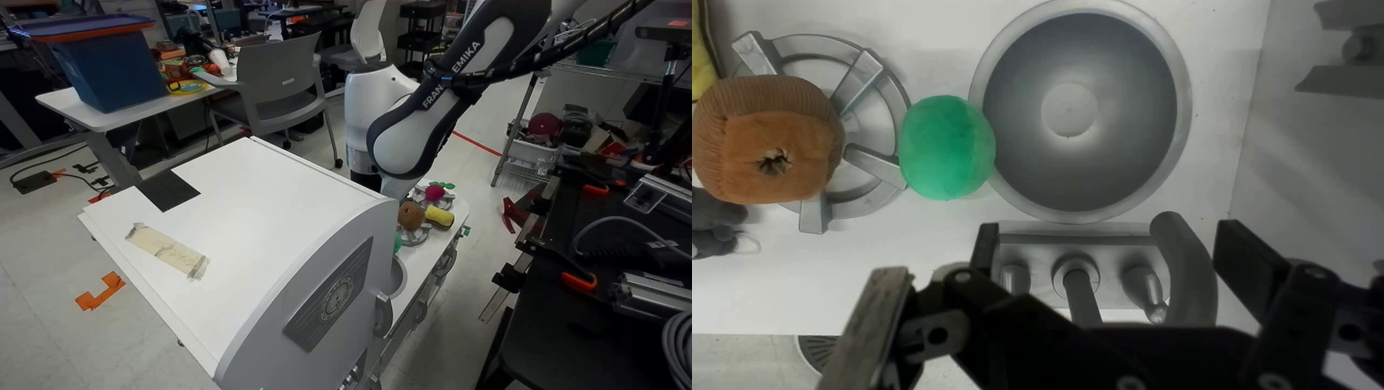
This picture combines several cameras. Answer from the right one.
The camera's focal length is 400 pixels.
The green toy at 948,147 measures 6.5 cm across.
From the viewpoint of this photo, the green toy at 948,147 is 25.2 cm away.
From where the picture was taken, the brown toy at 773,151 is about 22.4 cm away.
